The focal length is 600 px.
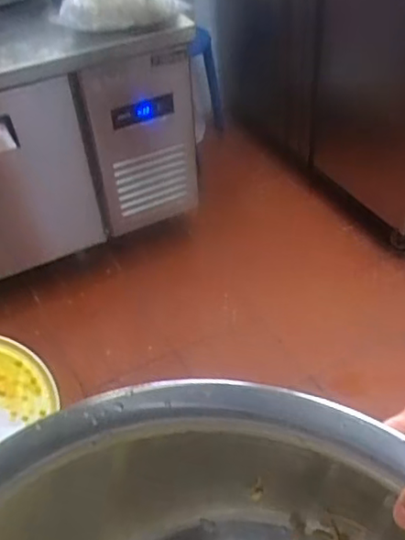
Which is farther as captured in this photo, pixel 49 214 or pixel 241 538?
pixel 49 214

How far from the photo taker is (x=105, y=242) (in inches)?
75.02

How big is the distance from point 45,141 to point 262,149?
1.07 m

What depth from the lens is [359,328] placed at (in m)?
1.86

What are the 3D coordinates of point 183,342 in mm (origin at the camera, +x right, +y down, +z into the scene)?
(-63, 248, 2039)

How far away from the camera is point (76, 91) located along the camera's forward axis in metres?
1.57

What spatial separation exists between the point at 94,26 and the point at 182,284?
83.9 cm

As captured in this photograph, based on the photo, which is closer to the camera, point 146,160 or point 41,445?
point 41,445

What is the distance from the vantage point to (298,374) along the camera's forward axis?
1962 mm

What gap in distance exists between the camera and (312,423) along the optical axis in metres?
0.38

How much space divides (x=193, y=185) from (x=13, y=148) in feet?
1.85

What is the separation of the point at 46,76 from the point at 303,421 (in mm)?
1325

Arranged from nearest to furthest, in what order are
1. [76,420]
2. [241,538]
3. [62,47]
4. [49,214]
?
[76,420] → [241,538] → [62,47] → [49,214]

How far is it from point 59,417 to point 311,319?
1.60m

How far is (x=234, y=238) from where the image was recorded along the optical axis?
2045 millimetres

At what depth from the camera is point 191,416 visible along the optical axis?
1.324ft

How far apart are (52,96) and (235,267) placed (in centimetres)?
79.1

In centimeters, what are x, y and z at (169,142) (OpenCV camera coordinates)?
(-9.3, -36.8, 180.3)

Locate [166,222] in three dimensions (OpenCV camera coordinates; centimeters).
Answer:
(-11.4, -15.0, 195.7)

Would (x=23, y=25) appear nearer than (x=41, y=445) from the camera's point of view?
No

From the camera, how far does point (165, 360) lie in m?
2.07

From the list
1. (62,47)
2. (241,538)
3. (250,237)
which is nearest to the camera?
(241,538)

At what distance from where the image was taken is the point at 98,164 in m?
1.79
